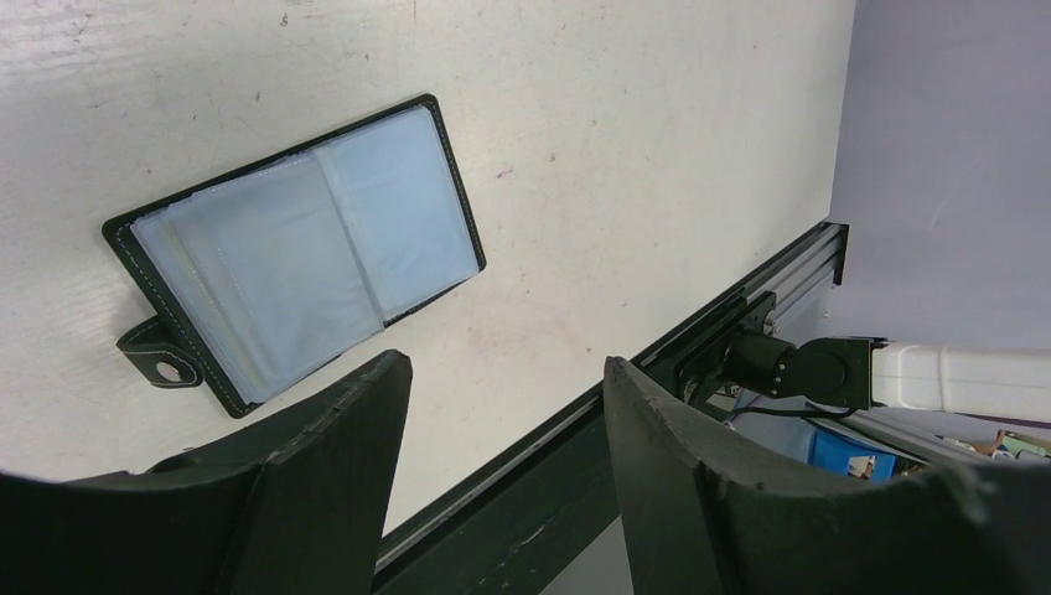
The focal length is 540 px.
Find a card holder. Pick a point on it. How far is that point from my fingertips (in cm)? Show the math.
Where the fingertips would meet: pixel (504, 365), depth ≈ 14.9 cm
Card holder: pixel (300, 251), depth ≈ 24.4 cm
Forward = object depth - fingertip depth = 24.4 - 14.9 = 9.5 cm
Right of the fingertips ≈ -9.6 cm
Down from the fingertips ≈ -4.1 cm
Distance = √(forward² + right² + down²) = √(9.5² + (-9.6)² + (-4.1)²) = 14.1 cm
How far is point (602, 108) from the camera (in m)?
0.366
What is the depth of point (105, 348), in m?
0.213
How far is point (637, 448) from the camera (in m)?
0.104
